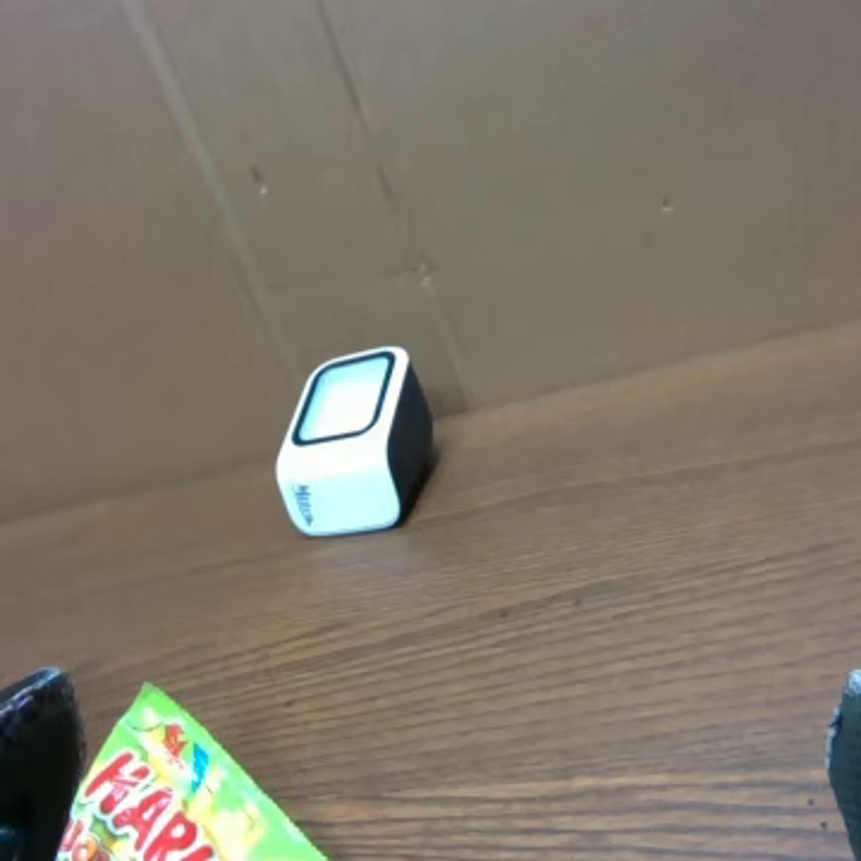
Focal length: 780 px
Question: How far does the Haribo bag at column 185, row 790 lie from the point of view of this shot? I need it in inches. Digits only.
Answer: 12.7

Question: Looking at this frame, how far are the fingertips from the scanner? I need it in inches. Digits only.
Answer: 17.0

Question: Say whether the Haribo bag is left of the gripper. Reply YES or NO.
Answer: YES

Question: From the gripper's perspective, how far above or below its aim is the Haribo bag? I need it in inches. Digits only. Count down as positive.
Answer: 7.9

